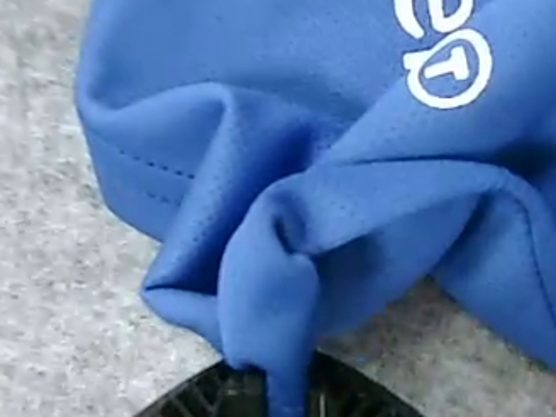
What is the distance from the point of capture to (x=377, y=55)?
0.13m

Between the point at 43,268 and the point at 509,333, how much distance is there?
0.287ft

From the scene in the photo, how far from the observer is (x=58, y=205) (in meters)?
0.15

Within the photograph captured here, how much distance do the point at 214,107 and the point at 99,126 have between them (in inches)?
0.81

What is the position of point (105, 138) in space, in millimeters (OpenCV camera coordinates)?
(-29, -12, 131)

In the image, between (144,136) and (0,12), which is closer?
(144,136)

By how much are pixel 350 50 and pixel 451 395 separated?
63 mm

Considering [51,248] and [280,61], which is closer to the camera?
[280,61]

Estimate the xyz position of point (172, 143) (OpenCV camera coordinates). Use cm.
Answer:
(-1.7, -1.1, 12.8)

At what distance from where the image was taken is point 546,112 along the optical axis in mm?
118

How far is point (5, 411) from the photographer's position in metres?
0.15

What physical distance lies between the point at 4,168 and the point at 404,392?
0.09m

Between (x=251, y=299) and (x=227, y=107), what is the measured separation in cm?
3.1

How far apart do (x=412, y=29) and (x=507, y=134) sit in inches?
0.93

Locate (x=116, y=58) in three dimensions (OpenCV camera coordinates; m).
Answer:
(-0.027, -0.025, 0.131)

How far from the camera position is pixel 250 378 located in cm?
11.7

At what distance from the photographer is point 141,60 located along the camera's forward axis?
131mm

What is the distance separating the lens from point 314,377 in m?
0.12

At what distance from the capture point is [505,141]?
119mm

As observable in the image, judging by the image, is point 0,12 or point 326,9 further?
point 0,12

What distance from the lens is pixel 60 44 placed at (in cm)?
14.7
